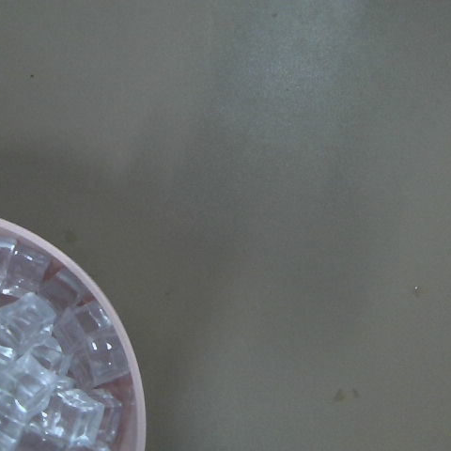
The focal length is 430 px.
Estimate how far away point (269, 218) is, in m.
0.30
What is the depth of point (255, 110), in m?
0.30
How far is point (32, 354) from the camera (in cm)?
23.7
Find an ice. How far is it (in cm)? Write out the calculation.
Pixel: (26, 268)
Endpoints: (9, 267), (41, 280)
Apparent size = √((41 − 9)² + (280 − 267)²) = 35 px
Actual size ≈ 1.9 cm
Depth = focal length × actual size ÷ apparent size = 430 × 1.9 ÷ 35 = 23.3 cm
